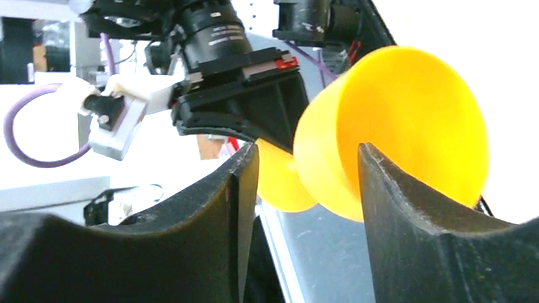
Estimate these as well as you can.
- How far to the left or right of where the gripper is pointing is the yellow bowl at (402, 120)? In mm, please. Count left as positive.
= -49
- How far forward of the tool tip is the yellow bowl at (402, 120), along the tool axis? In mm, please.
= 32
